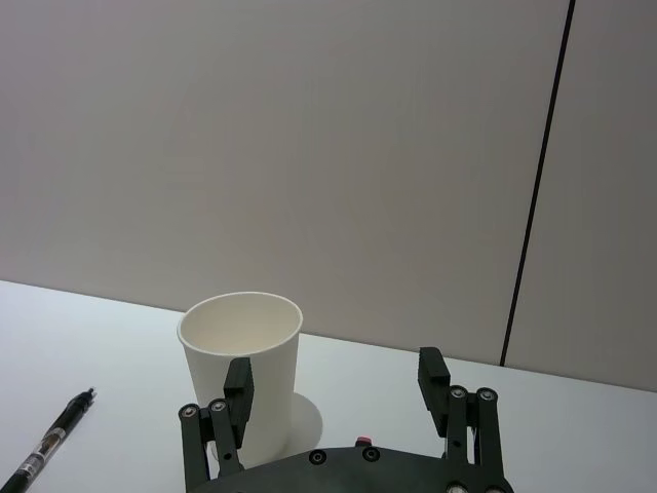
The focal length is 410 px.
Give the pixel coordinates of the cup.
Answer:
[247,329]

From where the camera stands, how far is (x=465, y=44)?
32.5cm

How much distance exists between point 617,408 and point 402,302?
0.211 meters

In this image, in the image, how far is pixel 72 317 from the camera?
1.636 feet

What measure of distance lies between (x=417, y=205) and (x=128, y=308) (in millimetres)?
389

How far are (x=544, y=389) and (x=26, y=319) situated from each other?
58.7 centimetres

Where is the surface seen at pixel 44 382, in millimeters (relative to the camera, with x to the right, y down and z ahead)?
(-275, 133, 391)

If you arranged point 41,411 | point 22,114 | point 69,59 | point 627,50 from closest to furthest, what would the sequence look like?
point 627,50, point 41,411, point 69,59, point 22,114

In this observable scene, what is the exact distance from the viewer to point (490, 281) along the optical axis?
385 millimetres

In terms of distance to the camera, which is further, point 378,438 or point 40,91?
point 40,91

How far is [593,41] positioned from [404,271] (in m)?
0.241

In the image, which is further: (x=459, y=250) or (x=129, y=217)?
(x=129, y=217)

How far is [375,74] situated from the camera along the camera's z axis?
353 millimetres

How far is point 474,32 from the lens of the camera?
32.0cm

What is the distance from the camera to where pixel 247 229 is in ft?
1.464

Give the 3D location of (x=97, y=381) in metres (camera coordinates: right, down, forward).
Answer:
(-0.225, 0.132, 0.394)

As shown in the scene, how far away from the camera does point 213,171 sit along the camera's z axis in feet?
1.424

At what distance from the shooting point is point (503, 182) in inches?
13.85
